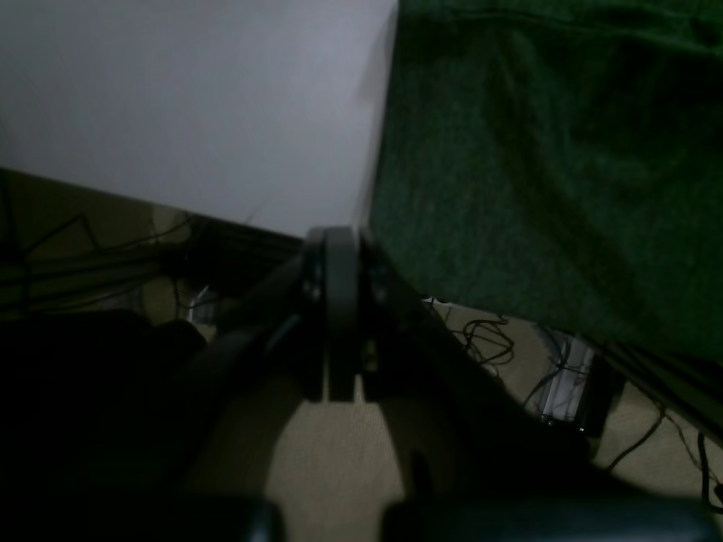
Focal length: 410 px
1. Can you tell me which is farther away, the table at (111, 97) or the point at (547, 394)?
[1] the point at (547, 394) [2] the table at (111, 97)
1
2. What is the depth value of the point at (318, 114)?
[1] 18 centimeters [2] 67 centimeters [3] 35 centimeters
1
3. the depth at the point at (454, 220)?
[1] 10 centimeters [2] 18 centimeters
2
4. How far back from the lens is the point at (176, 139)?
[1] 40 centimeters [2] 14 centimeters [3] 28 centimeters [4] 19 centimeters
4
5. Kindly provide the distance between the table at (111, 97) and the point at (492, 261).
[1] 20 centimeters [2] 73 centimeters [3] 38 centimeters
1
